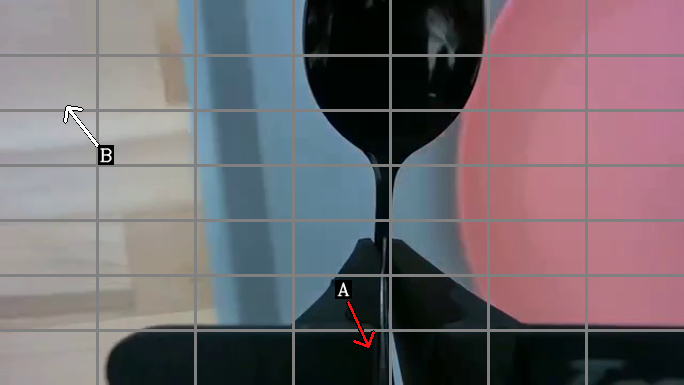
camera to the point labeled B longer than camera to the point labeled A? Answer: yes
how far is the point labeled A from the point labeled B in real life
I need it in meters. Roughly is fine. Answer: Around 0.18 metres, point to point.
